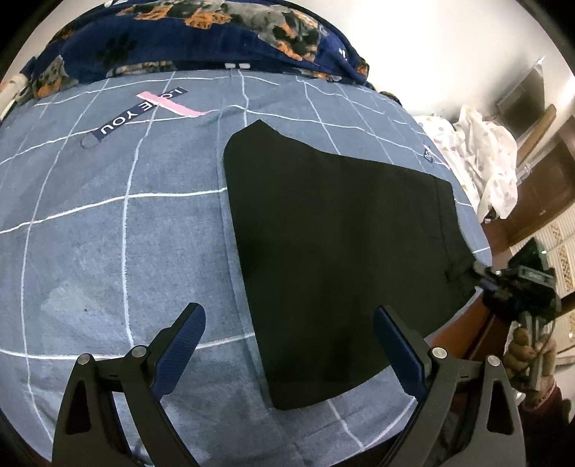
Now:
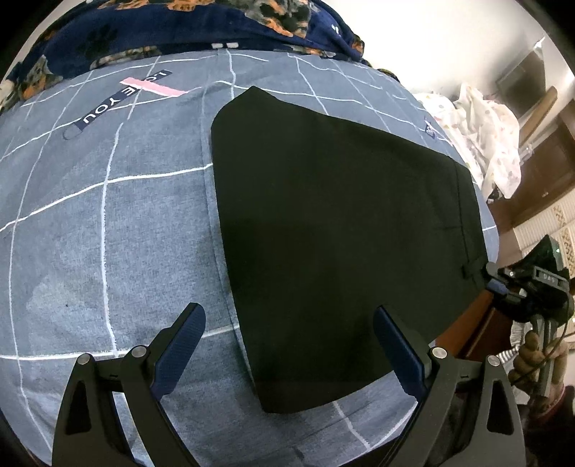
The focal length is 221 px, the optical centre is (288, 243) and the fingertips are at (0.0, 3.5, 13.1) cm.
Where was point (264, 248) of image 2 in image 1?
[274, 268]
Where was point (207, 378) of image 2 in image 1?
[220, 380]
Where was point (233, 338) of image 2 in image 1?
[244, 346]
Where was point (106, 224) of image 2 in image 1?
[127, 237]
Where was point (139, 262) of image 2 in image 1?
[159, 275]
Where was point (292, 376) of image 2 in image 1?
[298, 377]
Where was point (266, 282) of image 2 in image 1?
[276, 298]
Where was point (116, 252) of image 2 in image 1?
[137, 264]
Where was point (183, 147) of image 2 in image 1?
[200, 170]
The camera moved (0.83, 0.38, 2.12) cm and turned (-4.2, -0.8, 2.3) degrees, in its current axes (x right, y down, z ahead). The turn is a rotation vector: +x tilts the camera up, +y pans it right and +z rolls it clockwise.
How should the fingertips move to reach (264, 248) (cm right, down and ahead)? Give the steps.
Same point in image 1: (274, 268)
Lens distortion: small
Without the rotation = (274, 268) rotated by (4.2, 0.8, -2.3) degrees = (278, 252)
Shift in x = 278 - 264 = 14 px
Pixels from centre = 278 - 288 = -10 px
Depth = (focal length · move right - pixels from centre · move ahead) / shift = (221 · 0.83 - (-10) · 2.12) / 14 = (183.43 - (-21.2)) / 14 = 204.63 / 14 = 14.6 cm
Right of the camera = (x - centre x) · depth / focal length = (264 - 288) · 14.6 / 221 = -1.6 cm
Down from the camera = (y - centre y) · depth / focal length = (248 - 243) · 14.6 / 221 = 0.3 cm
From the fingertips = (right, down, depth) - fingertips = (-1.6, 0.3, 14.6) - (0.0, 3.5, 13.1) = (-1.6, -3.2, 1.5) cm
Between the fingers? no
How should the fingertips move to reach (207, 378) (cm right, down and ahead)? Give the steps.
Same point in image 1: (220, 380)
Lens distortion: too large to triangulate
Estimated depth ≈ 11.1 cm
Right of the camera ≈ -5.0 cm
Down from the camera ≈ 8.3 cm
From the fingertips = (right, down, depth) - fingertips = (-5.0, 8.3, 11.1) - (0.0, 3.5, 13.1) = (-5.0, 4.8, -2.0) cm
Between the fingers? no
